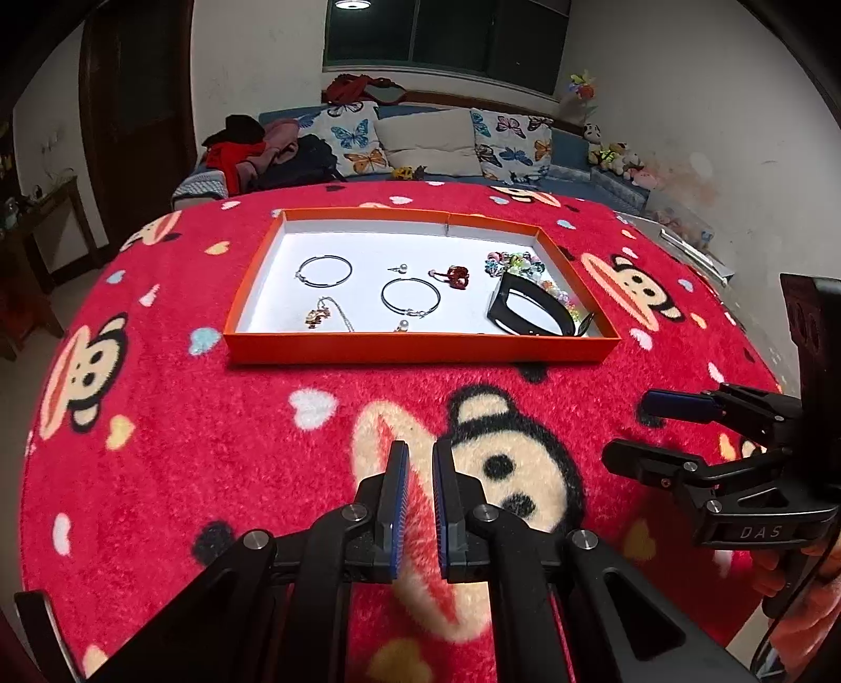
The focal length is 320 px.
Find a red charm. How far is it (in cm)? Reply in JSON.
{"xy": [457, 276], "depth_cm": 28.0}
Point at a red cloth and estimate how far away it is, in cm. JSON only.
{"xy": [194, 451], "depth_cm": 16.0}
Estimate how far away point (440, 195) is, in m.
0.439
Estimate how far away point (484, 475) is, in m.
0.176
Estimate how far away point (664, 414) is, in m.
0.173
